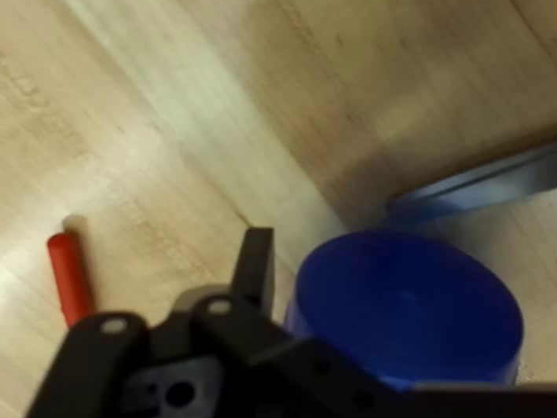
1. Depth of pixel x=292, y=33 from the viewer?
~15 centimetres
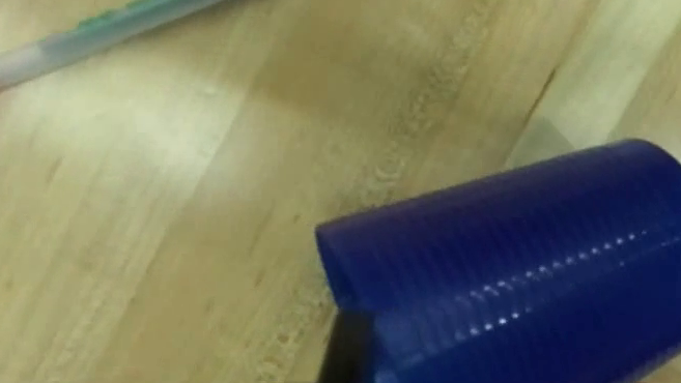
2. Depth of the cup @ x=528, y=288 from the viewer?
~17 centimetres
